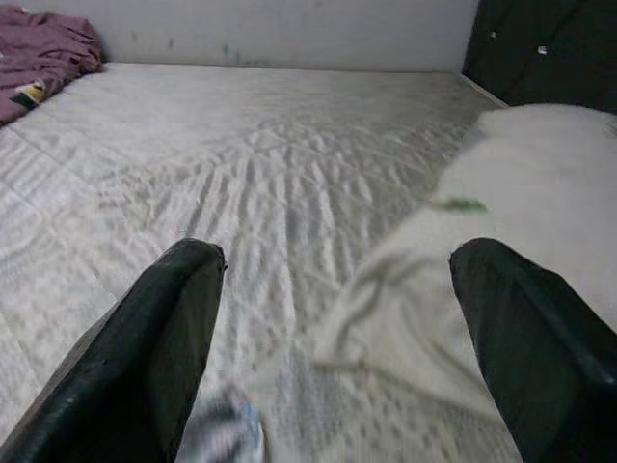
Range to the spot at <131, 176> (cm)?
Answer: The depth is 69.7 cm.
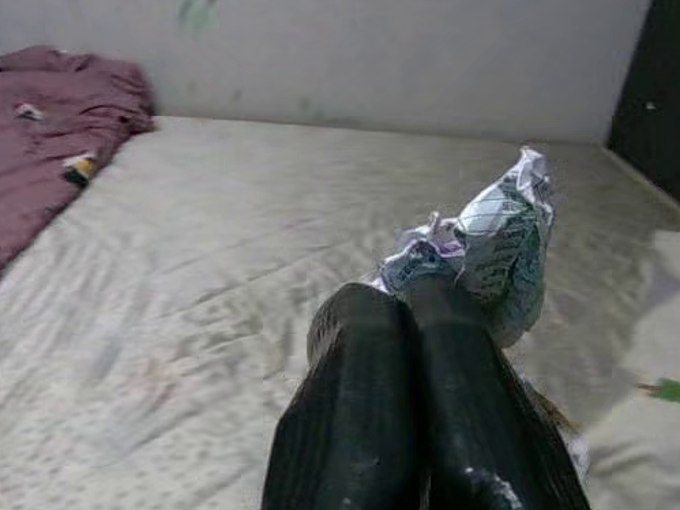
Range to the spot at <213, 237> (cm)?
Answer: The depth is 95.3 cm.
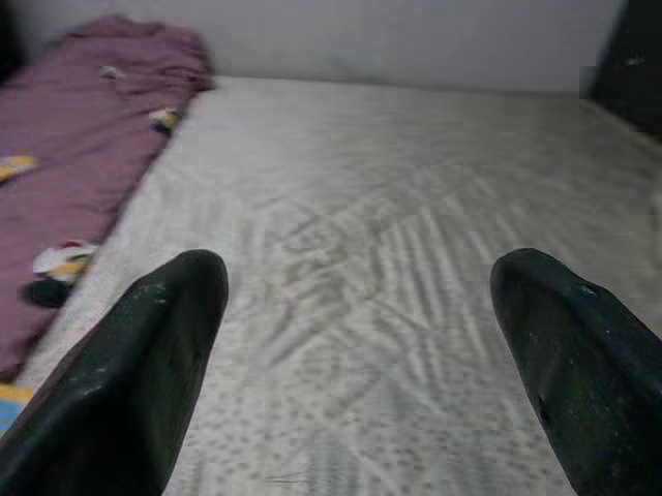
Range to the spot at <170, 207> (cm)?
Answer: The depth is 74.4 cm.
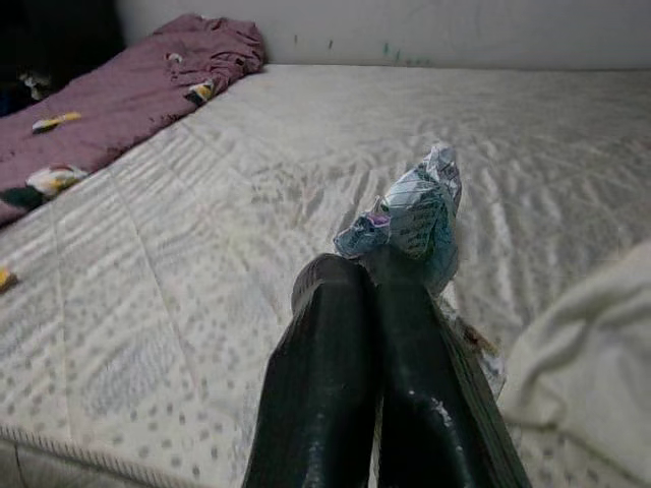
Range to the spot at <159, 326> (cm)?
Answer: The depth is 42.6 cm.
